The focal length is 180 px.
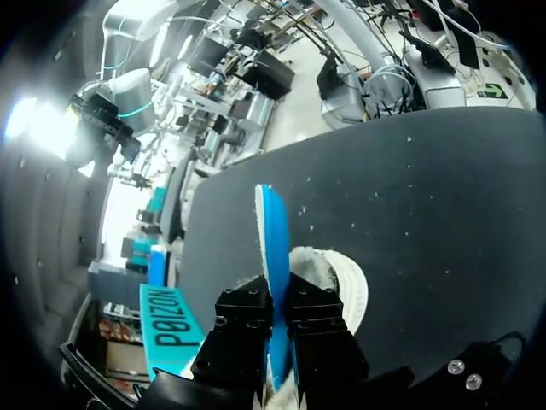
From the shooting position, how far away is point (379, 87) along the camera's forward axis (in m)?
0.651

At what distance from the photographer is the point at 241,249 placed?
0.948ft

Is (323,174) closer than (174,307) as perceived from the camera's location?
Yes

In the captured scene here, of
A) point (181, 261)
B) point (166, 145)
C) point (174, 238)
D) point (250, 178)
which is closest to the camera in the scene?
point (250, 178)

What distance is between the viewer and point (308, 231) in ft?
0.642

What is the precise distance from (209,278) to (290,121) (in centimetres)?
159.4

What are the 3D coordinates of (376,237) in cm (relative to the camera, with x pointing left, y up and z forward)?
(-8.5, -2.4, 13.7)

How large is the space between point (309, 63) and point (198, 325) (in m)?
2.497

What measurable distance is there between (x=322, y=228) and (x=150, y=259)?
148.3cm

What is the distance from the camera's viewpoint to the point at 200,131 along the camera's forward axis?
3.360 m

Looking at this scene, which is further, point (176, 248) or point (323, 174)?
point (176, 248)

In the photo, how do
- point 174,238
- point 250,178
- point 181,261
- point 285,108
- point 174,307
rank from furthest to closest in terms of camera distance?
point 285,108 > point 174,238 > point 181,261 > point 174,307 > point 250,178

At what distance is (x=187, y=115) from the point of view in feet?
9.240

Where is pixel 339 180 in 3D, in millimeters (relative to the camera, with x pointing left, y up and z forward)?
(-65, 30, 182)

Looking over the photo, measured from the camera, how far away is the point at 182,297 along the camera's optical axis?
1.639 feet

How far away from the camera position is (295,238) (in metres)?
0.207

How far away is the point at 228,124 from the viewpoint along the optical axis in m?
2.106

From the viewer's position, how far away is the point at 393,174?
0.447 feet

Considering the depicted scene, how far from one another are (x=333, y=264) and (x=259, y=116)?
76.65 inches

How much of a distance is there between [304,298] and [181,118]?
12.326 feet

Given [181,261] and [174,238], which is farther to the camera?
[174,238]

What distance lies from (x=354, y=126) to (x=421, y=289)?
18.0 cm

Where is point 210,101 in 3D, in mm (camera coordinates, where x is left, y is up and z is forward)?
(768, 1241, 1699)
